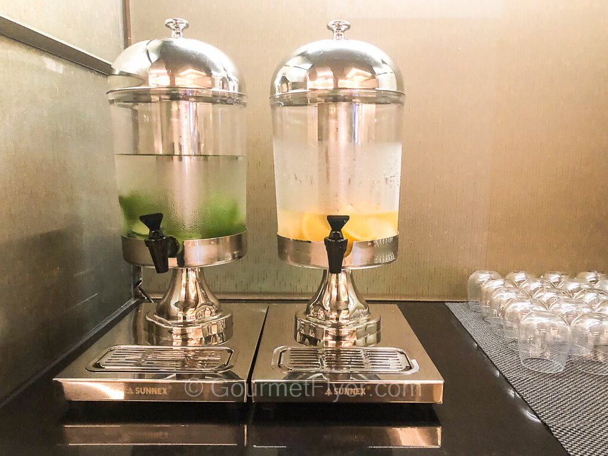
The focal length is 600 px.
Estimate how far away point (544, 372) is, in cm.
87.6
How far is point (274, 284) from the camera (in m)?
1.20
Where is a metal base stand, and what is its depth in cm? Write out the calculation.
Pixel: (344, 365)
Edge pixels: (256, 360), (440, 376)
Size in the image = sqrt((440 - 256)^2 + (376 - 360)^2) = 185 px
Physical size ≈ 24.8 cm
Depth = focal length * physical size / size in the image = 600 * 24.8 / 185 = 80.4 cm
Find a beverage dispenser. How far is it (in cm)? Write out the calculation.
Pixel: (177, 228)
Edge pixels: (168, 399), (186, 22)
Size in the image = sqrt((186 - 168)^2 + (399 - 22)^2) = 377 px
Physical size ≈ 55.3 cm
Depth = focal length * physical size / size in the image = 600 * 55.3 / 377 = 88.0 cm
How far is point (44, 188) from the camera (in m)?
0.90
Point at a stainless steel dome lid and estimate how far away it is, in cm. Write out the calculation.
Pixel: (175, 70)
Edge pixels: (111, 68), (242, 76)
Size in the image = sqrt((242 - 111)^2 + (76 - 68)^2) = 131 px
Physical size ≈ 18.5 cm
Depth = focal length * physical size / size in the image = 600 * 18.5 / 131 = 84.7 cm
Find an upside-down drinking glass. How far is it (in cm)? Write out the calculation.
Pixel: (543, 342)
Edge pixels: (538, 310), (548, 373)
Size in the image = sqrt((548 - 538)^2 + (373 - 310)^2) = 64 px
Physical size ≈ 9.5 cm
Depth = focal length * physical size / size in the image = 600 * 9.5 / 64 = 89.1 cm
